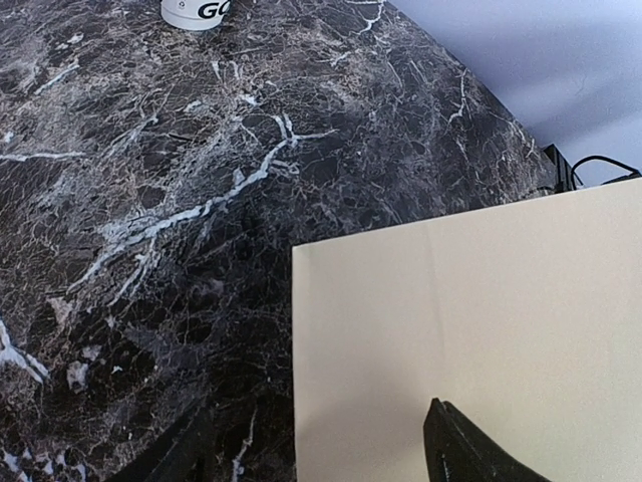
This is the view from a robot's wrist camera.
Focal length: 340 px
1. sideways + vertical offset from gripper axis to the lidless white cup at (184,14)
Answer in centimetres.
11.4 to the left, 17.0 up
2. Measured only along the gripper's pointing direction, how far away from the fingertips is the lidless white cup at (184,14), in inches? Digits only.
9.2
